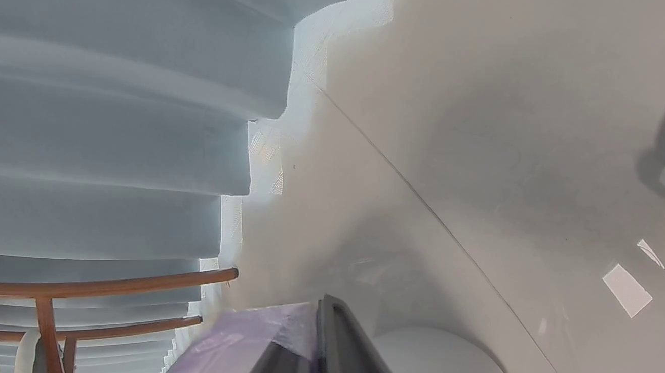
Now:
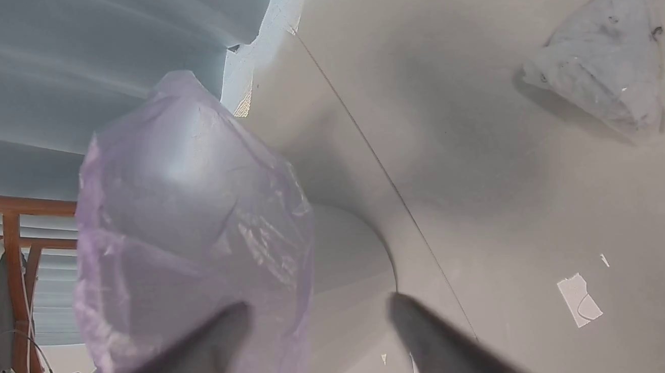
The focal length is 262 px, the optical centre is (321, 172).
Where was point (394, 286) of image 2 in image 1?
out of view
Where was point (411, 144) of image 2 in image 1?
[527, 256]
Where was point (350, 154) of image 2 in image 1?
[443, 265]
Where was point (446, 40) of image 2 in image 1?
[556, 119]
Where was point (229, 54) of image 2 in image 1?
[251, 126]
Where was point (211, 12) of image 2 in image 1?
[227, 90]
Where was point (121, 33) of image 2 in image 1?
[122, 127]
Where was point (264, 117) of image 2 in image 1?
[311, 208]
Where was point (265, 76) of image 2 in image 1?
[302, 156]
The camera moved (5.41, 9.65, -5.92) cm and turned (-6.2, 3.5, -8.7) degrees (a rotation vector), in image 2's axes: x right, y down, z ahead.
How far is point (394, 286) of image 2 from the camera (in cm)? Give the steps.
Same point in image 1: out of view, so can't triangulate
Depth by eye ~ 23.6 cm
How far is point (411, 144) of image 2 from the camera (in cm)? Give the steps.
Same point in image 1: (527, 256)
Lens distortion: too large to triangulate
Depth by eye ~ 24.3 cm
